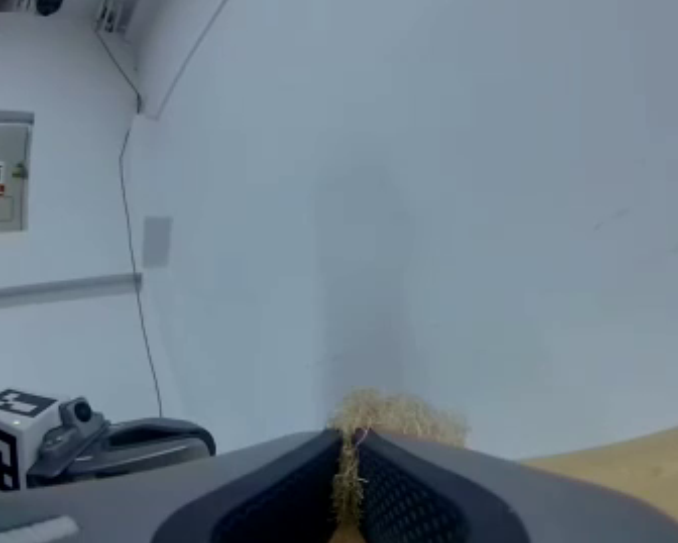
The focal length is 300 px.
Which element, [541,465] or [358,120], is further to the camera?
[358,120]

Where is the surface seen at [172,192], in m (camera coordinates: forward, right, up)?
(1.062, -0.632, 0.301)

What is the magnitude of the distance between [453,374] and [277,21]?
90.1 centimetres

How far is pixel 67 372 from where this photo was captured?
0.779 metres

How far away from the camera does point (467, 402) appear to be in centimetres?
45.0

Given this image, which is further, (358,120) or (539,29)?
(358,120)

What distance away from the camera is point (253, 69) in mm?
721

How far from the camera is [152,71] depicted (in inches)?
46.82

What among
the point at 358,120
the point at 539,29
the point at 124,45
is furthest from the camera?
the point at 124,45

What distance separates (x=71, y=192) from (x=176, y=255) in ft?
1.683

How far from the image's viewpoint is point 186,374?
1088mm

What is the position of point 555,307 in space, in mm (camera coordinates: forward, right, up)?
(362, 296, -48)

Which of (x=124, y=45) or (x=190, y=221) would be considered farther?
(x=124, y=45)

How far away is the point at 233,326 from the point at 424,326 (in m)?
0.580

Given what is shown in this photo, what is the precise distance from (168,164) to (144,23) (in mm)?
1047

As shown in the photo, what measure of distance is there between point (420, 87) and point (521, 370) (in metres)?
0.473

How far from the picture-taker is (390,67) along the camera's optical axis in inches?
18.97

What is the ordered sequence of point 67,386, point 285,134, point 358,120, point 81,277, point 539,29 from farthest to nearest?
point 81,277
point 67,386
point 285,134
point 358,120
point 539,29

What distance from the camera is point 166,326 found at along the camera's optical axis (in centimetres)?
107.8

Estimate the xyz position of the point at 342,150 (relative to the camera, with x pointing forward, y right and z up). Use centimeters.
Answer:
(56.5, 0.5, 23.3)

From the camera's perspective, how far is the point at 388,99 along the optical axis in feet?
1.619

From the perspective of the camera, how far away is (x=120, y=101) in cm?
121.1

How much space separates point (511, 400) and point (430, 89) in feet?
1.664
